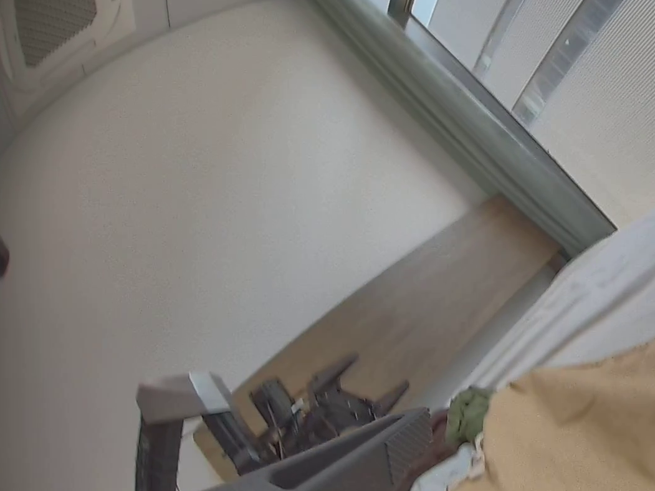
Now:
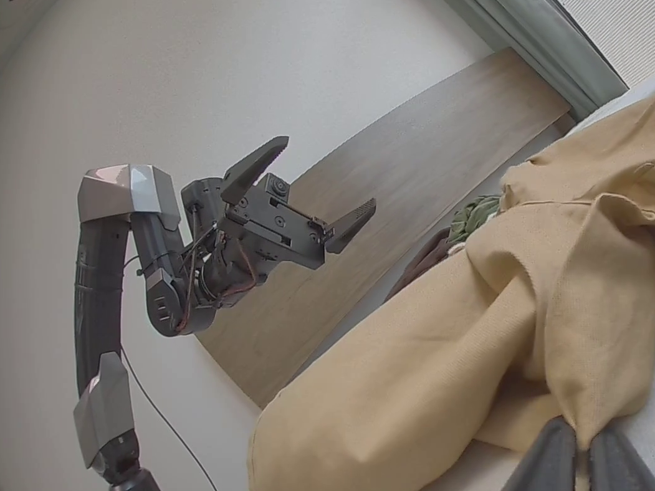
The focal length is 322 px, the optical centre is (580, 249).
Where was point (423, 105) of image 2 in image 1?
[422, 257]
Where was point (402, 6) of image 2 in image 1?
[401, 153]
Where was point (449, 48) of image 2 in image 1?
[445, 196]
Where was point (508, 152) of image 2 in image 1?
[501, 299]
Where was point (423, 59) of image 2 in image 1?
[421, 208]
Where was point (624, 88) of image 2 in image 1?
[609, 228]
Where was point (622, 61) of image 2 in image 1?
[607, 197]
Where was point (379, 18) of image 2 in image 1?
[380, 166]
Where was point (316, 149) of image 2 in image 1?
[324, 300]
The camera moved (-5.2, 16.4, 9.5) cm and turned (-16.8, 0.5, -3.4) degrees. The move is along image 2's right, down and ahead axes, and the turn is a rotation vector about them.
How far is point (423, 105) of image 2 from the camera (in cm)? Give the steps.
Same point in image 1: (422, 257)
Lens distortion: too large to triangulate
Estimated depth ≈ 99.3 cm
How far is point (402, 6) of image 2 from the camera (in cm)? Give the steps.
Same point in image 1: (401, 153)
Lens distortion: too large to triangulate
Estimated depth ≈ 105.5 cm
